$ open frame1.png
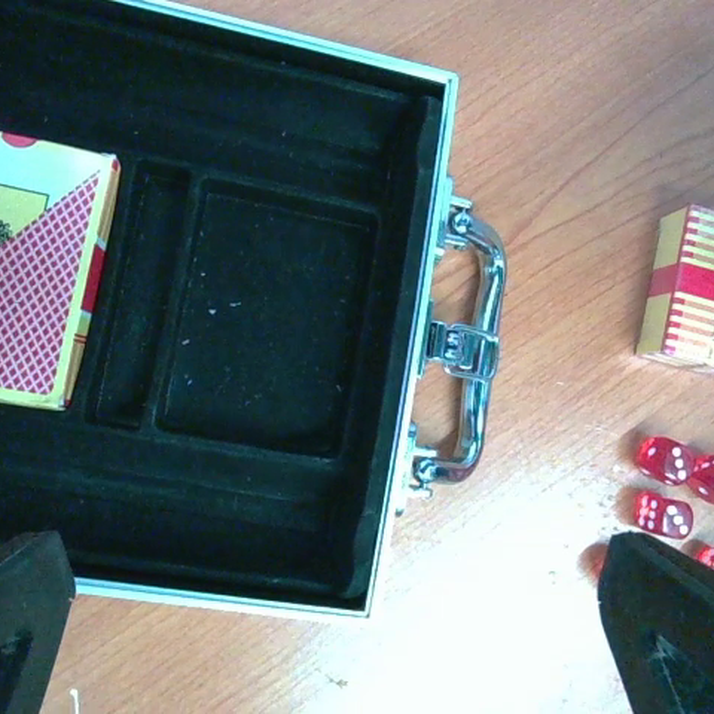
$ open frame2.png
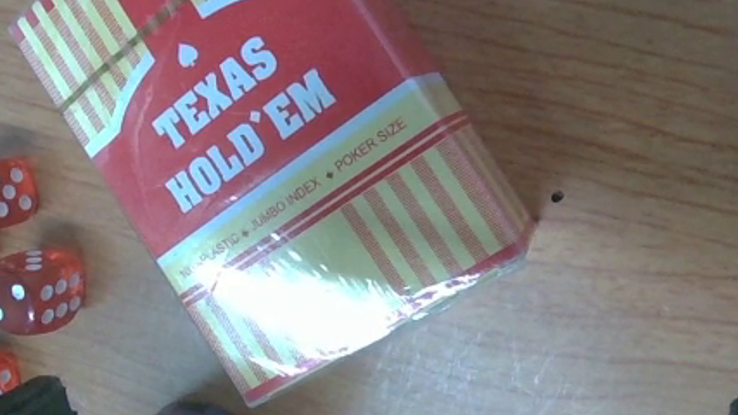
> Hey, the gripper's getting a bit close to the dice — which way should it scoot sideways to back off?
right
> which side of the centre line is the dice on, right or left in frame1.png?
right
